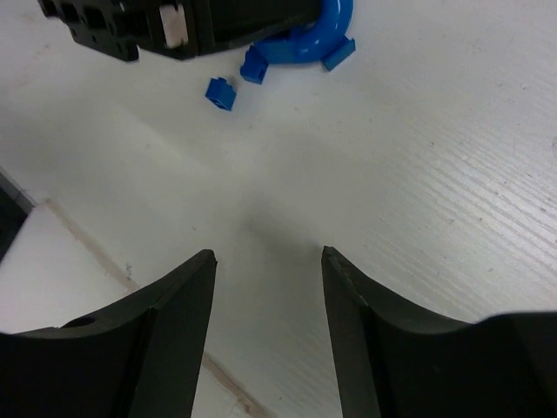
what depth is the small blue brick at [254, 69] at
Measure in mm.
168

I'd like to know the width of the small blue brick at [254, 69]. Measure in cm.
1.2

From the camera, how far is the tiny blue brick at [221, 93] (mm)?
166

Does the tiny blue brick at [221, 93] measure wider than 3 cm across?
No.

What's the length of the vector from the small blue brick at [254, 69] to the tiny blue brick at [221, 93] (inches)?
0.8

